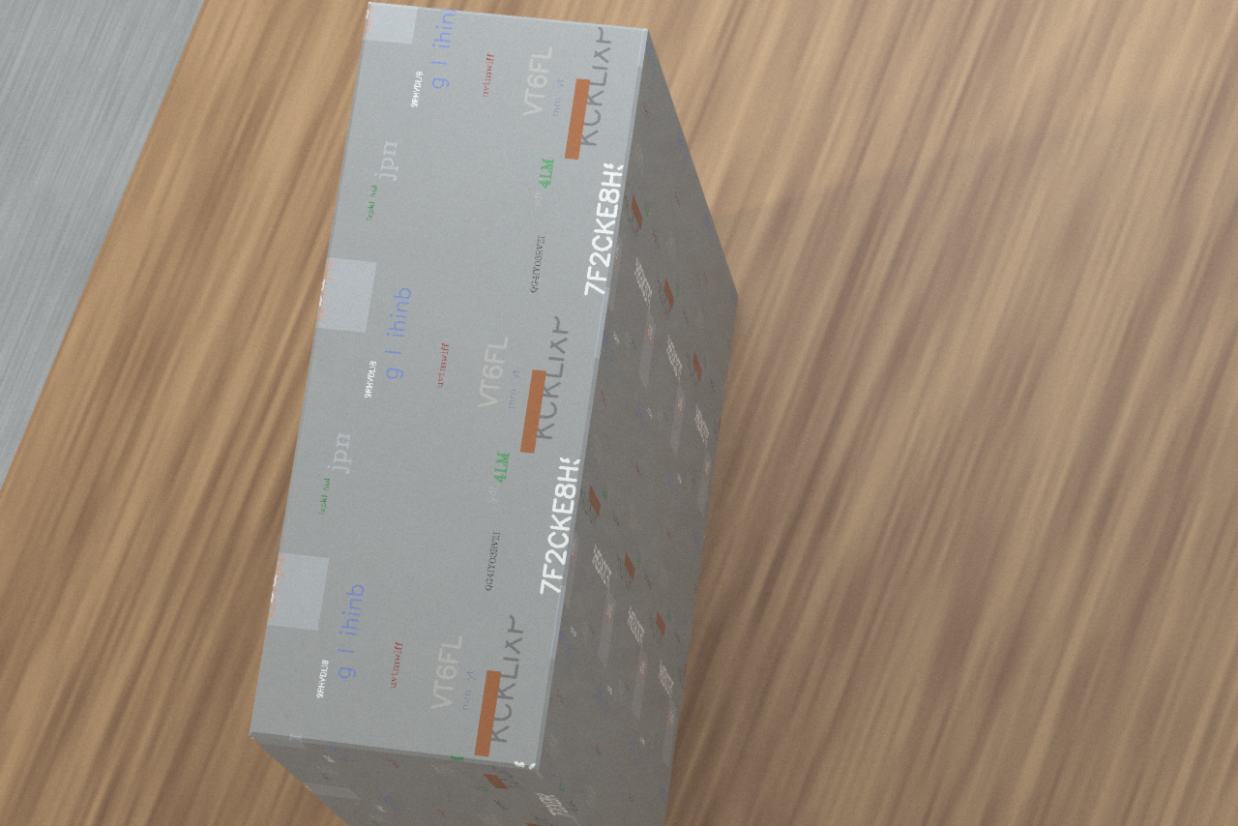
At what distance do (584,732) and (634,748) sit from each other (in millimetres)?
83

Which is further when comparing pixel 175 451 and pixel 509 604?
pixel 175 451

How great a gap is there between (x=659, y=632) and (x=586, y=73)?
0.581 ft

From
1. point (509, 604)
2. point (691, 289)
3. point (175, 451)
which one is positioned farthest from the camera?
point (175, 451)

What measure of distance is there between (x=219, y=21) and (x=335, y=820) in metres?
0.220

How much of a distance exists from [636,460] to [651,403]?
0.061 feet

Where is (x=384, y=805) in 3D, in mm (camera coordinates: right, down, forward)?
(-53, 88, 1000)

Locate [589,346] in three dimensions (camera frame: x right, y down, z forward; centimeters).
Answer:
(-0.6, -1.4, 93.9)

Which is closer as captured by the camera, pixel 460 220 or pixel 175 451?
pixel 460 220

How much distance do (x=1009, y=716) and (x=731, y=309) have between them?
5.00 inches

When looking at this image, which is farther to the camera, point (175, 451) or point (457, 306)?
point (175, 451)

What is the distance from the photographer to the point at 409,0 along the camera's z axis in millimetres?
1191

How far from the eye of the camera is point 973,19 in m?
1.171

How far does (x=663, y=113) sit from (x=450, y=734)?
0.517ft

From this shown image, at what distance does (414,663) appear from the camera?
927mm

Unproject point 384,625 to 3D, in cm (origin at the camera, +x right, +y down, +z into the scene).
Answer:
(-4.9, 4.4, 93.0)

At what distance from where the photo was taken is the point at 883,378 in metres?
1.149

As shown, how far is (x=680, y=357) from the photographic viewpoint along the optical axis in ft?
3.485

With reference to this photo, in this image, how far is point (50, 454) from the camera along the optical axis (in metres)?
1.171

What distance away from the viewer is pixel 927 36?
1.171 metres

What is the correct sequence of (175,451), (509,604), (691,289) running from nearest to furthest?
(509,604) → (691,289) → (175,451)

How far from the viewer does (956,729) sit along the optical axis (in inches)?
44.26

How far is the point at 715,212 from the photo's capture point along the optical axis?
1166 millimetres
